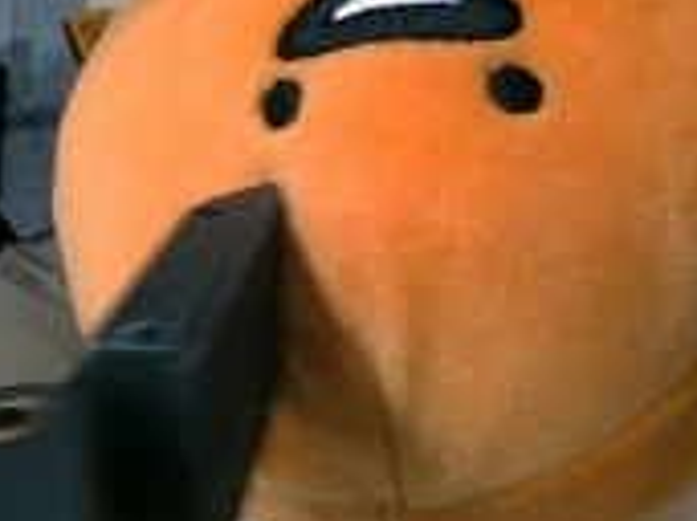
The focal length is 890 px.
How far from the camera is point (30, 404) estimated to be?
6.8 cm

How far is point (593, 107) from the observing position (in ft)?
0.305

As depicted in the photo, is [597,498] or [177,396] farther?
[597,498]

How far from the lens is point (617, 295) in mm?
91

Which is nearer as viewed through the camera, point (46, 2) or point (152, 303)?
point (152, 303)

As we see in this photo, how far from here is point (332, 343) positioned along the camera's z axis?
0.093 metres

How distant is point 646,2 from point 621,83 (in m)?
0.012

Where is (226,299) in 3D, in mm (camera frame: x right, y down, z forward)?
(-10, 3, 77)

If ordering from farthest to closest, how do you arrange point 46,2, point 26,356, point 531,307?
point 46,2
point 26,356
point 531,307

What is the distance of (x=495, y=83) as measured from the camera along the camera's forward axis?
9.7 centimetres

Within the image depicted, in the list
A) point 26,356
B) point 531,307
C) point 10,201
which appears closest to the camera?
point 531,307

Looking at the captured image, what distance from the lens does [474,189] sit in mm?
91

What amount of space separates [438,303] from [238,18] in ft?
0.159

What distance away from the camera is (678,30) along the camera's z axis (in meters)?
0.097

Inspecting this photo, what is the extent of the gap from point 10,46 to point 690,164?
5.183ft

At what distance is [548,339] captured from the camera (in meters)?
0.090

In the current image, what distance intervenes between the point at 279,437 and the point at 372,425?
0.011 m

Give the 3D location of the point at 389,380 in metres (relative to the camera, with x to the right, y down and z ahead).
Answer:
(0.004, 0.012, 0.091)

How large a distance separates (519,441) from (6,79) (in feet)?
4.980

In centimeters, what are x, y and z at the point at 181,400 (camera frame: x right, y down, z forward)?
(-1.2, 1.0, 6.9)

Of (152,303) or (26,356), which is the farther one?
(26,356)

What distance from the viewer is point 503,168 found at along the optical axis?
0.091 metres
